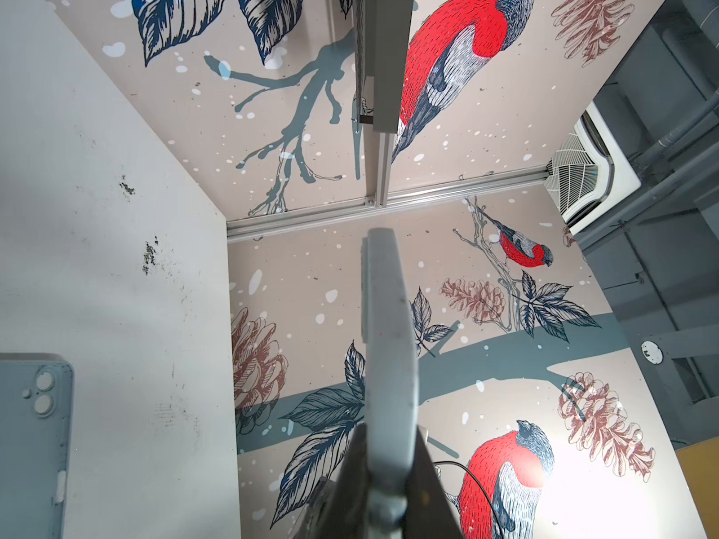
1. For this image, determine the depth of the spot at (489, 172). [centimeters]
88.1 cm
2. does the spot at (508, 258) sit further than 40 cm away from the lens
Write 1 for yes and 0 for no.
1
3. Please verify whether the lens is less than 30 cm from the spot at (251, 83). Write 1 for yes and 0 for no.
0
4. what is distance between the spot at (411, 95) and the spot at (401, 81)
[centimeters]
26.8 cm
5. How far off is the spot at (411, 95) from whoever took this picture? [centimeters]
59.7 cm
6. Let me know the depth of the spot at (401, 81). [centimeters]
36.1 cm
